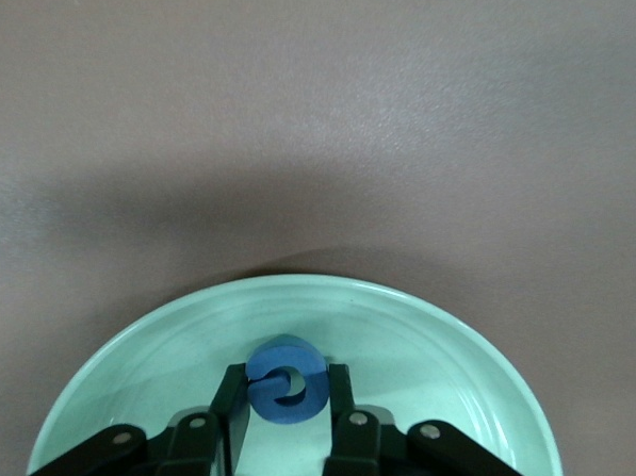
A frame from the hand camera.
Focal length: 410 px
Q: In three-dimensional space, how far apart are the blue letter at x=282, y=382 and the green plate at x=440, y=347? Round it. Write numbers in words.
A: Six centimetres.
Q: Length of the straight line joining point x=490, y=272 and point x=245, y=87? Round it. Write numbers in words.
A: Twelve centimetres.
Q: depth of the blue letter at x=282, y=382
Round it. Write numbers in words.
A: Fifteen centimetres.
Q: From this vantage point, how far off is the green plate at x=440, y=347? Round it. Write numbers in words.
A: Sixteen centimetres.
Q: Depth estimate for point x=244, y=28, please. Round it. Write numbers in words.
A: Fifteen centimetres.
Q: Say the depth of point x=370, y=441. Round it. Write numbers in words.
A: Eleven centimetres.
